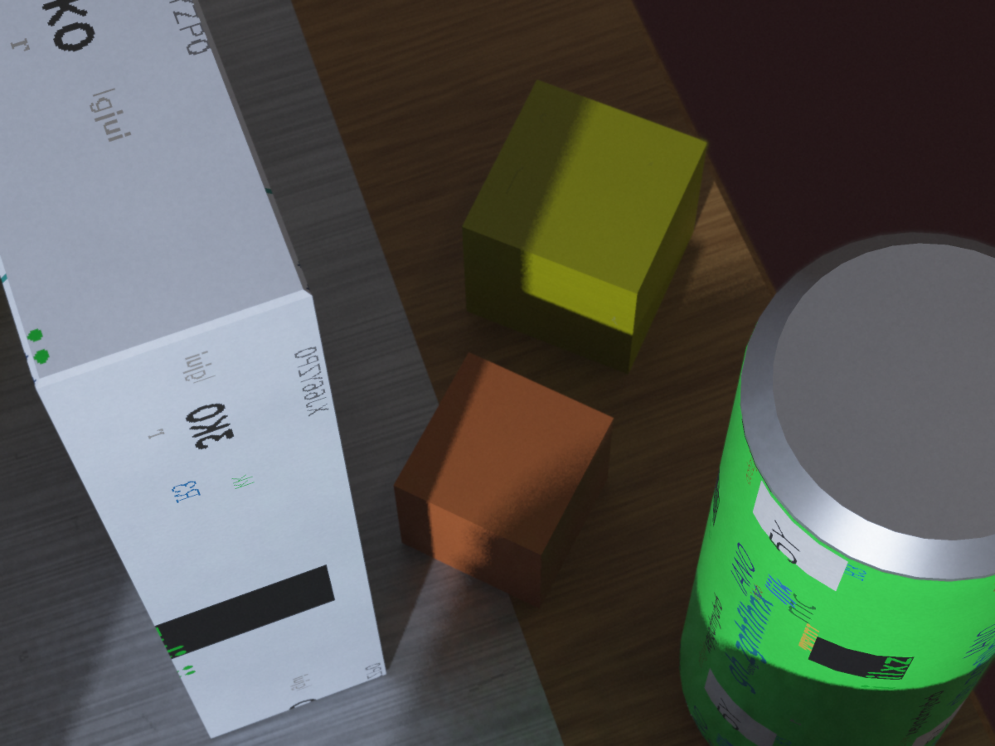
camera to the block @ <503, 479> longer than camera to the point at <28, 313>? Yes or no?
yes

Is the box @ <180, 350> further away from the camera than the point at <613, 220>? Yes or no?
no

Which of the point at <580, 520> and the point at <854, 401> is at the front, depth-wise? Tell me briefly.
I'd say the point at <854, 401>.

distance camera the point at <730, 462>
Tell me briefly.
Its depth is about 31.1 centimetres.

